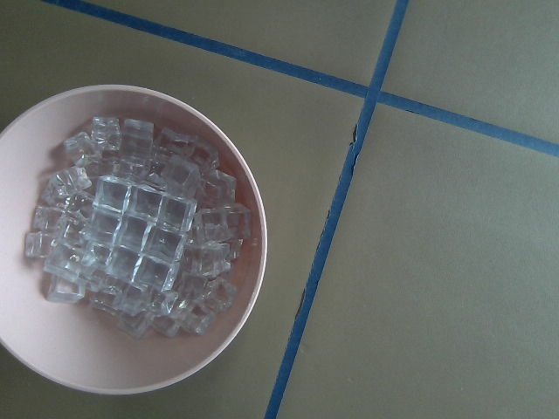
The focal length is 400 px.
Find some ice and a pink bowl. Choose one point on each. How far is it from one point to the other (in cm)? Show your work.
Ice: at (39, 242), depth ≈ 30.9 cm
Pink bowl: at (71, 344), depth ≈ 29.9 cm
Difference across the image ≈ 8.1 cm
Depth difference = 30.9 − 29.9 = 1.0 cm
Distance = √(difference across the image² + depth difference²) = √(8.1² + 1.0²) = 8.2 cm
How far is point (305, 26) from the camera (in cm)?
34.7
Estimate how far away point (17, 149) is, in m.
0.277
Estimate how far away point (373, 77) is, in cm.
34.6
